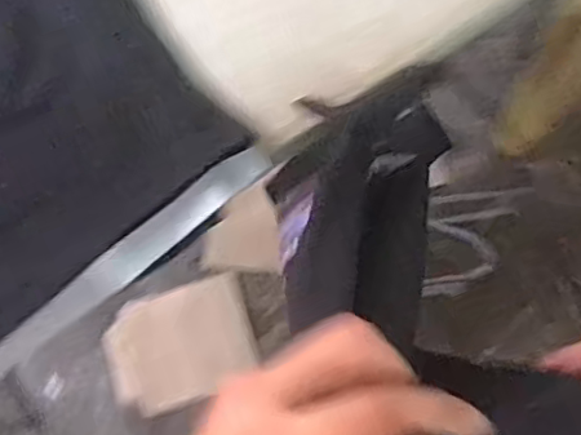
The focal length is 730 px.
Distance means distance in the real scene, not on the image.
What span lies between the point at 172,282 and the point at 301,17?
833 mm

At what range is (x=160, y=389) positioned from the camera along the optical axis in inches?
60.92

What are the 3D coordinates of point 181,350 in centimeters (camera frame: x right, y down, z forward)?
(-23.3, 28.5, 156.7)

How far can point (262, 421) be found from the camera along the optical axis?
0.249 meters

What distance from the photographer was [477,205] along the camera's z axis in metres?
1.614

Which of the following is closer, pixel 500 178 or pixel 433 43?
pixel 433 43

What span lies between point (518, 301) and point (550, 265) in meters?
0.101

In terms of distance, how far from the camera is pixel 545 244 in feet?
4.812

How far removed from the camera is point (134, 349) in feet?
5.000

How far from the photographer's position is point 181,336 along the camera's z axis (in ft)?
5.138

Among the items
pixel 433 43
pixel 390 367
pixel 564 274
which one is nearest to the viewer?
pixel 390 367

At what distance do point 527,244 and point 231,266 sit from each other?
0.629 m

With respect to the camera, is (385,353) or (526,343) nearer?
(385,353)

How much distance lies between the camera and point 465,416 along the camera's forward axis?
26.0 cm

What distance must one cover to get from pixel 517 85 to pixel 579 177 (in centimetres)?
25.6

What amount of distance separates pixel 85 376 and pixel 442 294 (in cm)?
75.4

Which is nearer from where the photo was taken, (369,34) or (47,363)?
(369,34)

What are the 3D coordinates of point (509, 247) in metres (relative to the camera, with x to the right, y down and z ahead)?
(0.457, 0.062, 1.494)

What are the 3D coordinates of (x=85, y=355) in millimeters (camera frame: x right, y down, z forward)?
(-413, 280, 1491)

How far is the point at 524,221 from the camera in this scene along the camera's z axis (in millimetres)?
1469

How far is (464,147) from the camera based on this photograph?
157.8 centimetres

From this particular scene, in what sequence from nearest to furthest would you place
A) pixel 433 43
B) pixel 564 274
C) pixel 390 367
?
pixel 390 367 < pixel 433 43 < pixel 564 274

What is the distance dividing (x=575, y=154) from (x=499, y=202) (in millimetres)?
200
